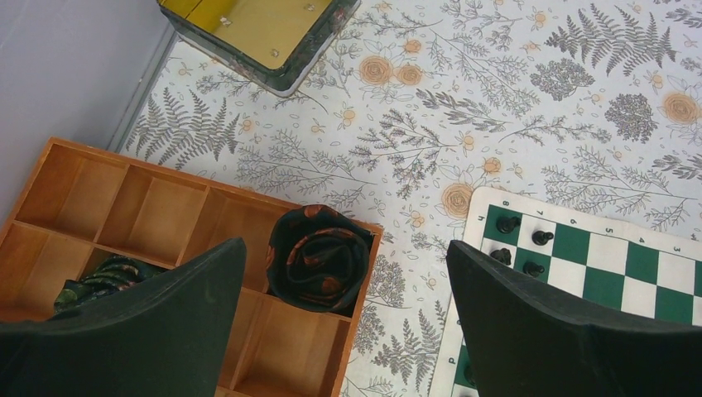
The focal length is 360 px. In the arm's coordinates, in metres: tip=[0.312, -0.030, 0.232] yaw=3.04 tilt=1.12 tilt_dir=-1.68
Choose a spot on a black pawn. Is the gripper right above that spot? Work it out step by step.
Black pawn: pixel (542, 237)
Where the gripper would land: (349, 270)
Error right in the picture ≈ 0.201 m
Error up in the picture ≈ 0.037 m
Picture right, in the arm's axes = (cos(yaw), sin(yaw)) = (cos(3.04), sin(3.04)) = (-0.995, 0.101)
Picture up, in the arm's axes = (-sin(yaw), cos(yaw)) = (-0.101, -0.995)
Move = error right * picture right + error up * picture up = 0.201 * (-0.995, 0.101) + 0.037 * (-0.101, -0.995) = (-0.204, -0.017) m
New position = tip + move = (0.312, -0.030) + (-0.204, -0.017) = (0.108, -0.047) m
Distance to move = sqrt((-0.204)^2 + (-0.017)^2) = 0.205 m
Lined up (within 0.02 m)? 0.205 >= 0.02, so no
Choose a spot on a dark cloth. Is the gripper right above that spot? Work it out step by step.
Dark cloth: pixel (318, 246)
Where the gripper would land: (349, 270)
Error right in the picture ≈ -0.028 m
Error up in the picture ≈ 0.022 m
Picture right, in the arm's axes = (cos(yaw), sin(yaw)) = (cos(3.04), sin(3.04)) = (-0.995, 0.101)
Picture up, in the arm's axes = (-sin(yaw), cos(yaw)) = (-0.101, -0.995)
Move = error right * picture right + error up * picture up = -0.028 * (-0.995, 0.101) + 0.022 * (-0.101, -0.995) = (0.026, -0.025) m
New position = tip + move = (0.312, -0.030) + (0.026, -0.025) = (0.338, -0.055) m
Distance to move = sqrt(0.026^2 + (-0.025)^2) = 0.036 m
Lined up (within 0.02 m)? 0.036 >= 0.02, so no
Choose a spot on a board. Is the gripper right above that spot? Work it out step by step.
Board: pixel (627, 266)
Where the gripper would land: (349, 270)
Error right in the picture ≈ 0.291 m
Error up in the picture ≈ 0.007 m
Picture right, in the arm's axes = (cos(yaw), sin(yaw)) = (cos(3.04), sin(3.04)) = (-0.995, 0.101)
Picture up, in the arm's axes = (-sin(yaw), cos(yaw)) = (-0.101, -0.995)
Move = error right * picture right + error up * picture up = 0.291 * (-0.995, 0.101) + 0.007 * (-0.101, -0.995) = (-0.290, 0.022) m
New position = tip + move = (0.312, -0.030) + (-0.290, 0.022) = (0.022, -0.008) m
Distance to move = sqrt((-0.290)^2 + 0.022^2) = 0.291 m
Lined up (within 0.02 m)? 0.291 >= 0.02, so no
